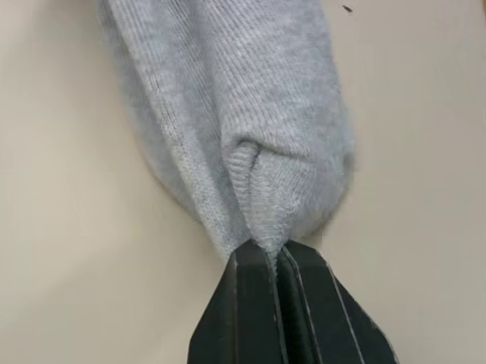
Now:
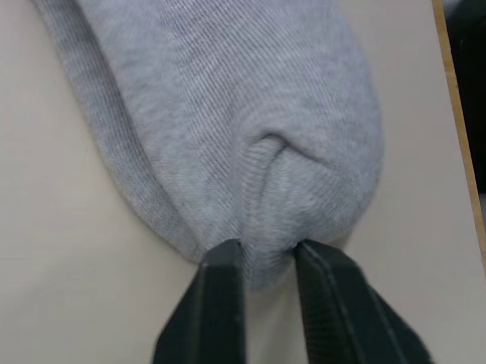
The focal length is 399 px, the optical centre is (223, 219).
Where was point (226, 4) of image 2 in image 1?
out of view
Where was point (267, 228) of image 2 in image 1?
moved
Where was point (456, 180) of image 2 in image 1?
out of view
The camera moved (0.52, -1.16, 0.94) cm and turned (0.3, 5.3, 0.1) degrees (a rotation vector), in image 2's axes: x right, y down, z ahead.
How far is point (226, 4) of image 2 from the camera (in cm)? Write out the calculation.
In image 1: out of view, so can't triangulate
Depth ≈ 10.4 cm
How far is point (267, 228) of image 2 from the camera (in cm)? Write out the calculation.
In image 1: it moved, so can't triangulate
Depth ≈ 9.1 cm
